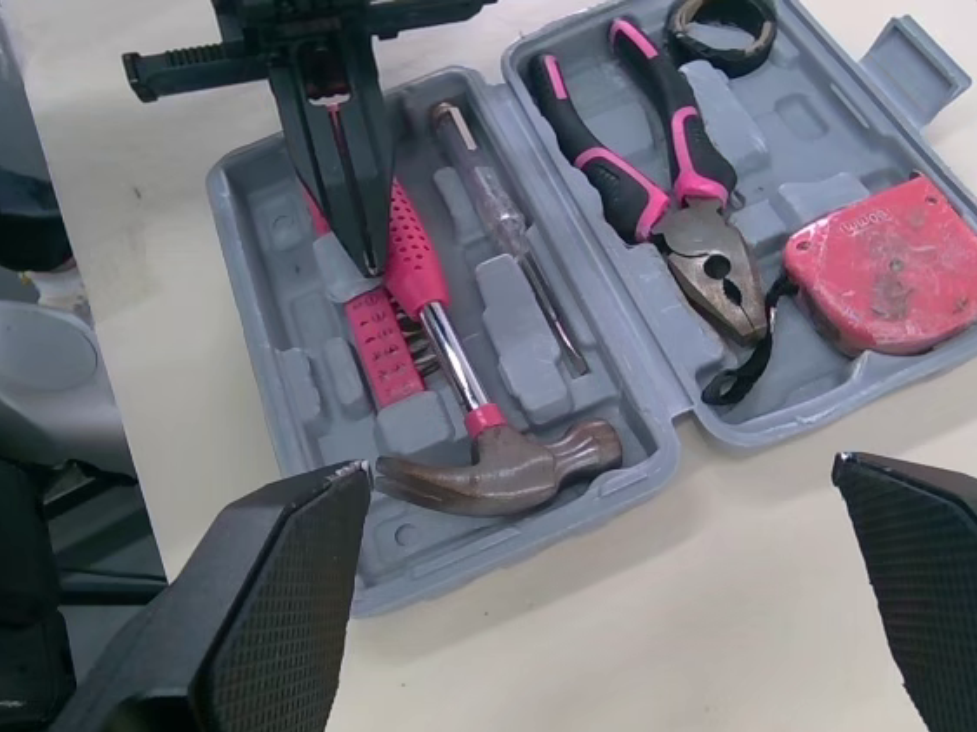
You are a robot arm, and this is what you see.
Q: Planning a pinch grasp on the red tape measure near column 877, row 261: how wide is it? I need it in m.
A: That'd be about 0.062 m.
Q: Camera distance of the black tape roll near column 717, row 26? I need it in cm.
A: 29.1 cm from the camera.
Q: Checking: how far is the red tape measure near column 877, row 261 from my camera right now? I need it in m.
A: The red tape measure near column 877, row 261 sits about 0.230 m away.
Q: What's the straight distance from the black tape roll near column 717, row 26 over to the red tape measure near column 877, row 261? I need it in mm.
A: Just about 135 mm.
